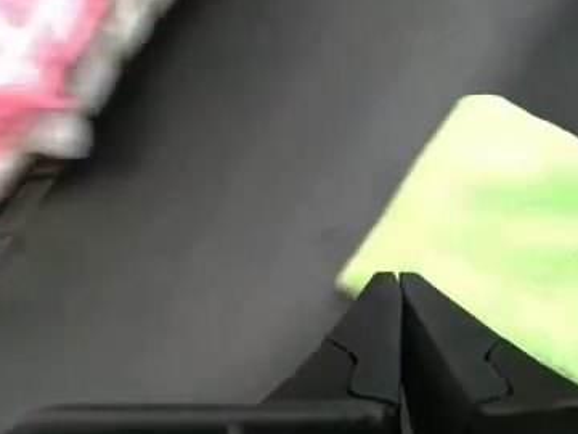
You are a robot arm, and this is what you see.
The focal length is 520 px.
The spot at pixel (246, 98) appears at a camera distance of 24.9 centimetres.
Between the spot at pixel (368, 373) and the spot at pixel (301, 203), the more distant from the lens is the spot at pixel (301, 203).
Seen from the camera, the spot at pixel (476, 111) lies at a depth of 22.3 centimetres.
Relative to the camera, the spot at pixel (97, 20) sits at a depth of 21.0 centimetres.
